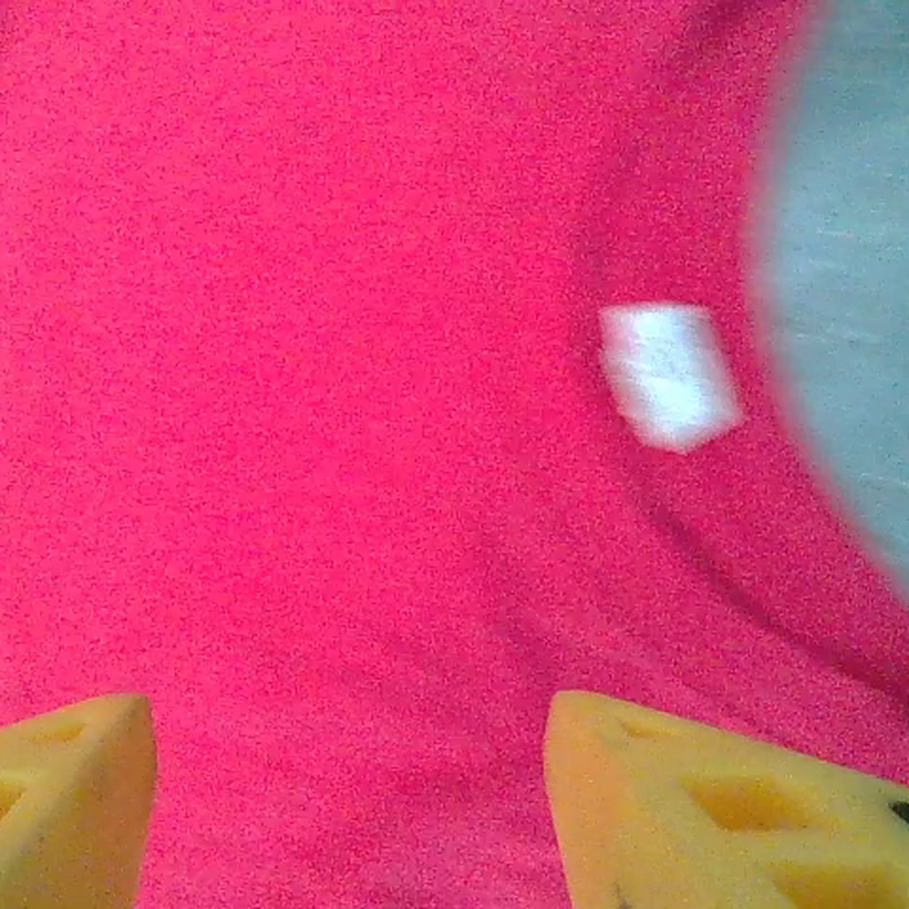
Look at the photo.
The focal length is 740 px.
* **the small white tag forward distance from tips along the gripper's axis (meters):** 0.09
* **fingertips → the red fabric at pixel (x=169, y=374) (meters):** 0.16
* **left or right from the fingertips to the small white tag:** right
